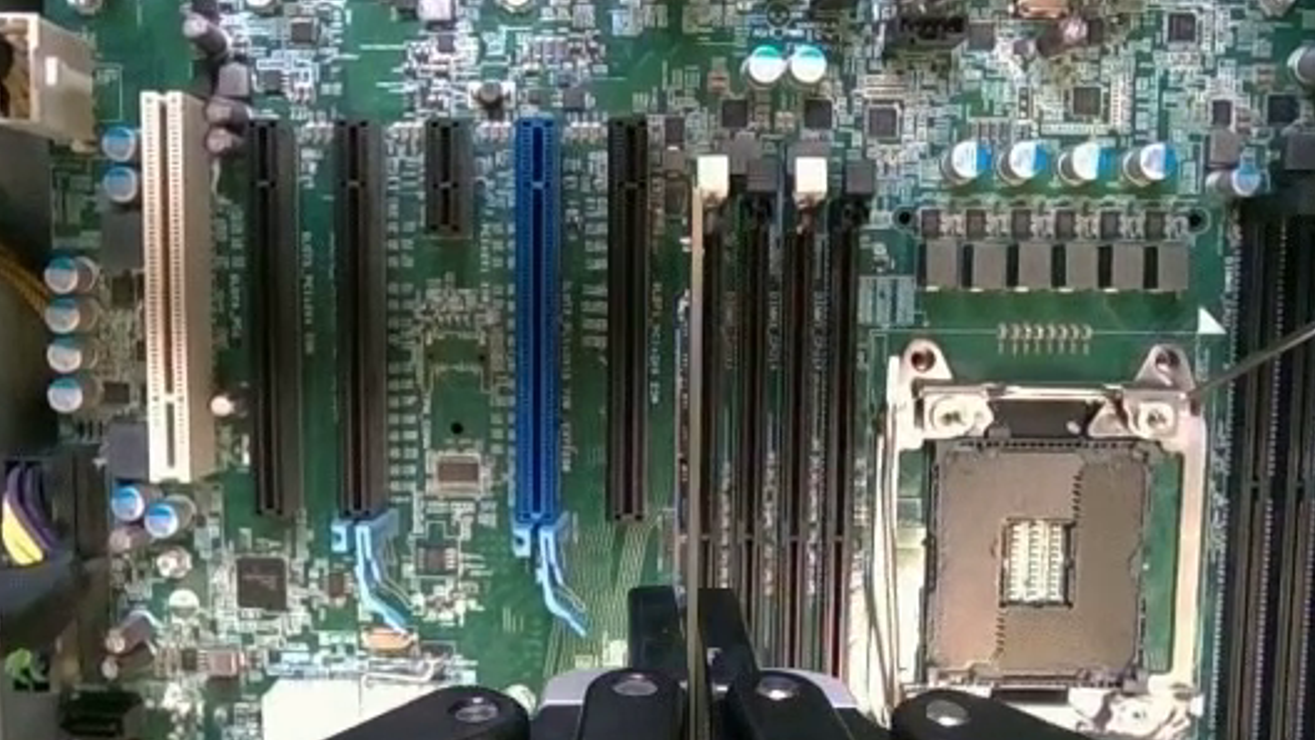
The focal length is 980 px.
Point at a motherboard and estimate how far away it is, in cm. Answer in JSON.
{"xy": [511, 282], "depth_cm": 22.7}
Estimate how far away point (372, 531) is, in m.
0.217
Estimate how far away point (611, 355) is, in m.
0.220
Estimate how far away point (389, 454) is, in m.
0.231
